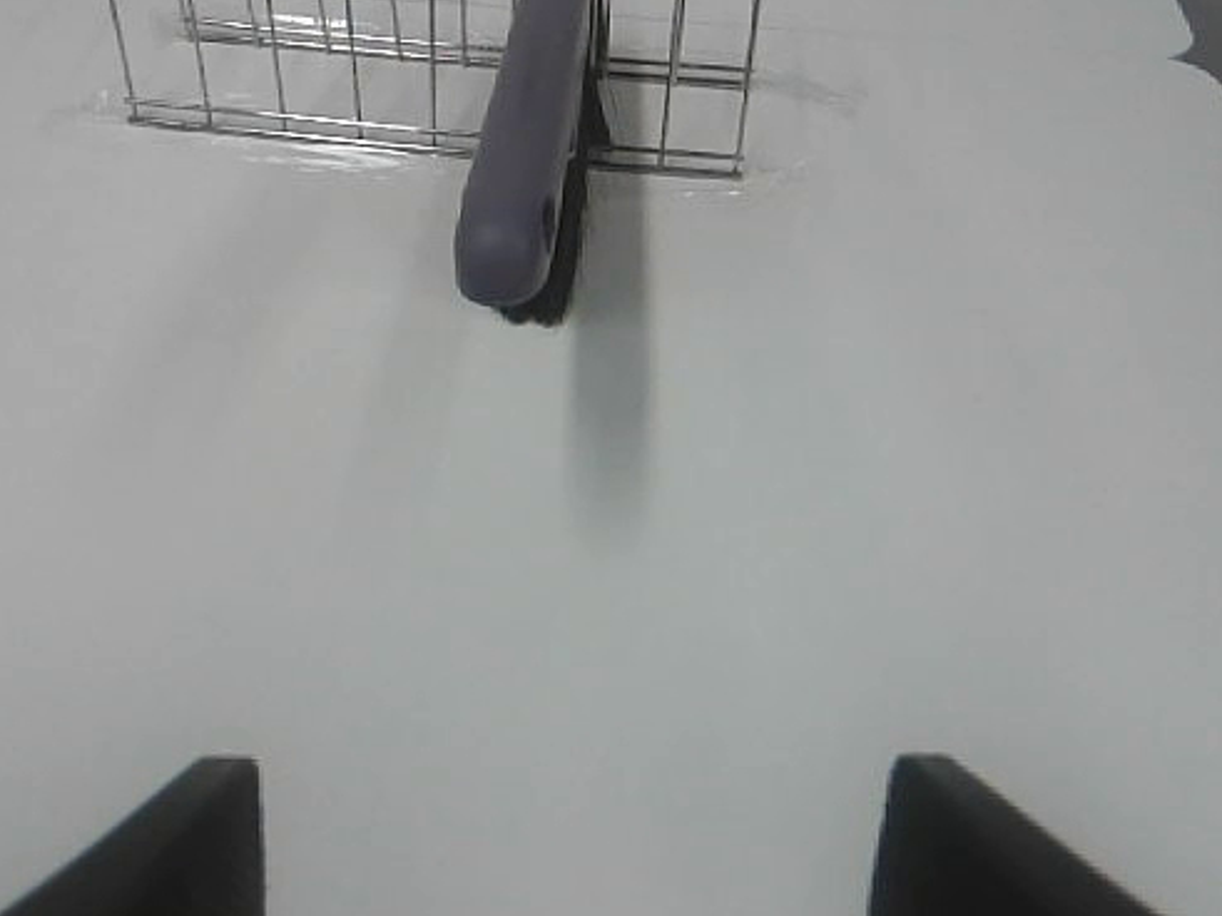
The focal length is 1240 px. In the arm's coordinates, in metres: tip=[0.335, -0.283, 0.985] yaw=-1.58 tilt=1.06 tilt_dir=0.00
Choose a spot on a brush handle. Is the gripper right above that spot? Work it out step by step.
Brush handle: pixel (506, 232)
Going straight down, the gripper lands: below the image
Error right in the image ≈ -0.014 m
Error up in the image ≈ 0.228 m
Image right, in the arm's axes = (cos(yaw), sin(yaw)) = (cos(-1.58), sin(-1.58)) = (-0.009, -1.000)
Image up, in the arm's axes = (-sin(yaw), cos(yaw)) = (1.000, -0.009)
Move = error right · image right + error up · image up = -0.014 · (-0.009, -1.000) + 0.228 · (1.000, -0.009) = (0.228, 0.012) m
Target = tip + move = (0.335, -0.283) + (0.228, 0.012) = (0.563, -0.271) m
Length of the move = √(0.228² + 0.012²) = 0.228 m
Lined up (within 0.02 m)? 0.228 ≥ 0.02, so no
